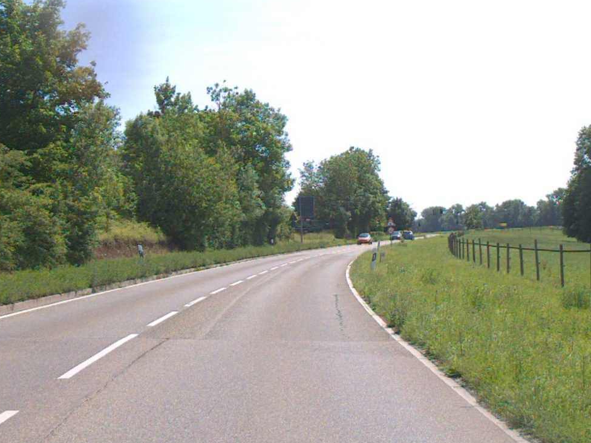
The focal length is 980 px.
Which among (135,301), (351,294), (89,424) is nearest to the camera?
(89,424)

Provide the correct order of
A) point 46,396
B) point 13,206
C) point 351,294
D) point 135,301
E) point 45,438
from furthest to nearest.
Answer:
point 13,206, point 351,294, point 135,301, point 46,396, point 45,438

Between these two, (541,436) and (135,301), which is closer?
(541,436)

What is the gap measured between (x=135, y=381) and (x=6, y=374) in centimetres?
152

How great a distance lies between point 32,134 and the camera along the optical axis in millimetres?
43111

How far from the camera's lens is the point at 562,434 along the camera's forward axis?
272 inches

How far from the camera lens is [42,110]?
39307 mm

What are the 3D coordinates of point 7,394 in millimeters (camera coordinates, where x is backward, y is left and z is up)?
(-9082, 2702, -1545)

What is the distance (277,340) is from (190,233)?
48563mm

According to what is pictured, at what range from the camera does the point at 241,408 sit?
839 cm

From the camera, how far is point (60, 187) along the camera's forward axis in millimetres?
37425

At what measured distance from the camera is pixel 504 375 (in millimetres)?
9353

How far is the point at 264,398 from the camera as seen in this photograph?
890 centimetres

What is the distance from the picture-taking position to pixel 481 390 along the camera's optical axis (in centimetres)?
937

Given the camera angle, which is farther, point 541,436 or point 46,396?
point 46,396

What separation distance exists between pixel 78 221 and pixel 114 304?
62.5ft

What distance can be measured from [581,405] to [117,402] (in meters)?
3.95

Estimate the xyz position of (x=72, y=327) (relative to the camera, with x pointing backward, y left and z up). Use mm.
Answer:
(-15424, 3536, -1613)

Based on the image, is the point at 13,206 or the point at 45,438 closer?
the point at 45,438

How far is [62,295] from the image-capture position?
2315cm

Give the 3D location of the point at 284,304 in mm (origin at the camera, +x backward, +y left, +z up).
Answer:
(-20706, 238, -1674)

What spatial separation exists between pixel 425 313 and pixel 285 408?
6.99 metres

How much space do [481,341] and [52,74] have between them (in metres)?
33.6
